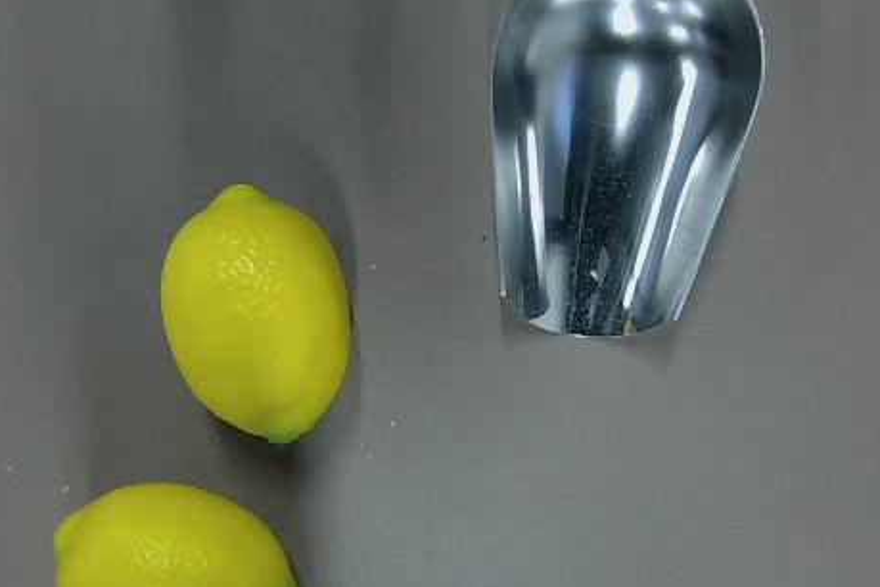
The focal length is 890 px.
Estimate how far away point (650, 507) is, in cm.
37.1
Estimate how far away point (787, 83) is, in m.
0.359
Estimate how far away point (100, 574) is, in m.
0.307
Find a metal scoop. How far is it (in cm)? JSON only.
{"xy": [627, 129], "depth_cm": 32.7}
